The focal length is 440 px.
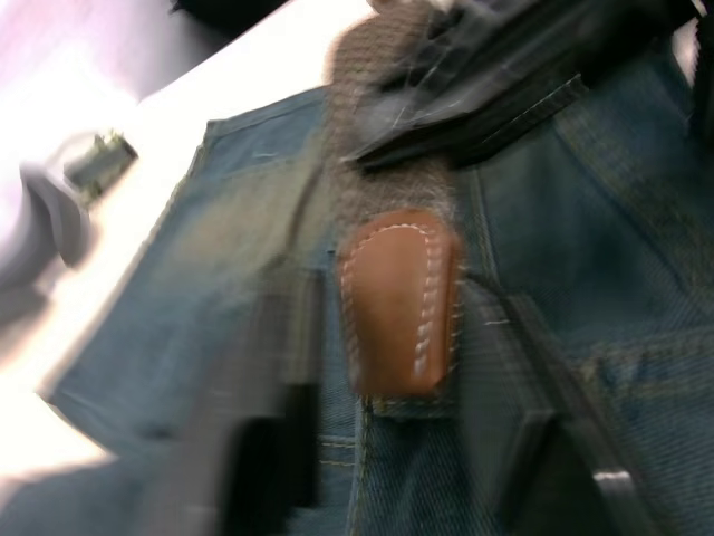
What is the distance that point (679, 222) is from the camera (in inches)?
5.39

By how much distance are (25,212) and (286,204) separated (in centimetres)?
33.4

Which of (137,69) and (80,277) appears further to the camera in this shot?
(137,69)

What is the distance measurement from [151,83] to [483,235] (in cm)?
78.3

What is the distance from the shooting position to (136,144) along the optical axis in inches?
24.08

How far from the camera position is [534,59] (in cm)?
9.6

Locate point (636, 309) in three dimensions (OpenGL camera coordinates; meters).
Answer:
(0.083, -0.013, -0.129)

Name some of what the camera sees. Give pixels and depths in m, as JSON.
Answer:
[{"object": "braided belt", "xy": [401, 298], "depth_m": 0.089}]

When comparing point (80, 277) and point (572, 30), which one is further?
point (80, 277)

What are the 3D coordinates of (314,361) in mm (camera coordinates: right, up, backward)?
(-6, -14, -65)

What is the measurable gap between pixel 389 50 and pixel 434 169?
1.46 inches

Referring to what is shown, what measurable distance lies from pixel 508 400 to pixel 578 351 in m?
0.077

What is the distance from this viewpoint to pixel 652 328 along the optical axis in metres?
0.122

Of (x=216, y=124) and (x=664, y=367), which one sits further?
(x=216, y=124)

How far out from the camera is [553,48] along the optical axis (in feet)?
0.311

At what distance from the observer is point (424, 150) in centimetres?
10.3

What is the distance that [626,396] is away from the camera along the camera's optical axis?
0.112 m

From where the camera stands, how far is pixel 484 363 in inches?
2.88
